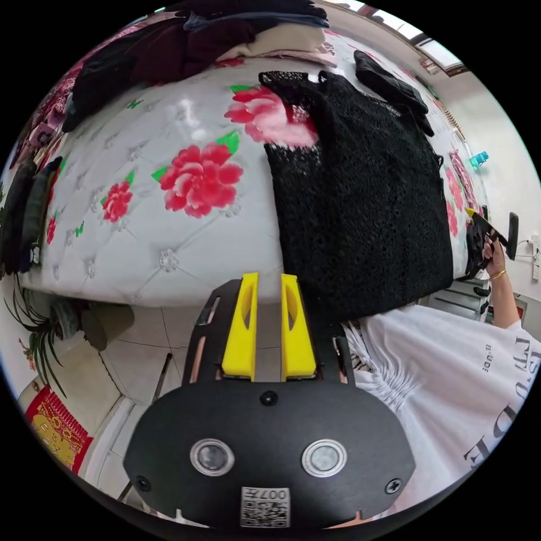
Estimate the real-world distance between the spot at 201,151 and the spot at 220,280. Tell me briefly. I'd say 27.3 cm.
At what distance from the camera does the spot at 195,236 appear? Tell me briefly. I'd say 26.5 cm.
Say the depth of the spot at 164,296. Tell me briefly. About 27.4 cm from the camera.
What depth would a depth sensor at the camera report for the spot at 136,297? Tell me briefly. The spot at 136,297 sits about 26.5 cm away.
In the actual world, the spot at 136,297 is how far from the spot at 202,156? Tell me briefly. My estimate is 32.9 cm.
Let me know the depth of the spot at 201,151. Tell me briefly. Somewhere near 25.1 cm.
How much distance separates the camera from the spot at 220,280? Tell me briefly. Somewhere near 28.3 cm.
